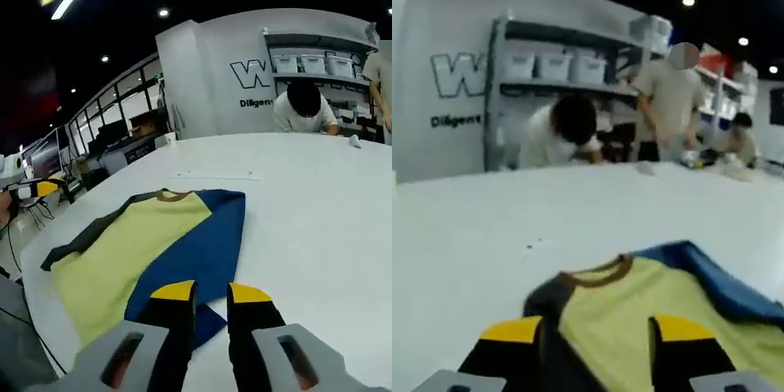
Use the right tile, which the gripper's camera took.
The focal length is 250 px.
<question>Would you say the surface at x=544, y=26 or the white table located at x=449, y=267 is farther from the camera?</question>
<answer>surface at x=544, y=26</answer>
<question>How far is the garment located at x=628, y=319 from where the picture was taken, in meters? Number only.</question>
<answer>0.296</answer>
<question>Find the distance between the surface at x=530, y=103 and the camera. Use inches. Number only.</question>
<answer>101.0</answer>
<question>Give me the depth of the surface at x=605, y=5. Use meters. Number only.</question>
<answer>2.557</answer>
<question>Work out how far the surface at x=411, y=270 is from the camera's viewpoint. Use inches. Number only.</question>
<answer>13.3</answer>
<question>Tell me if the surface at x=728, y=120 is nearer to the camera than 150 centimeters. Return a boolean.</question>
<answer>False</answer>
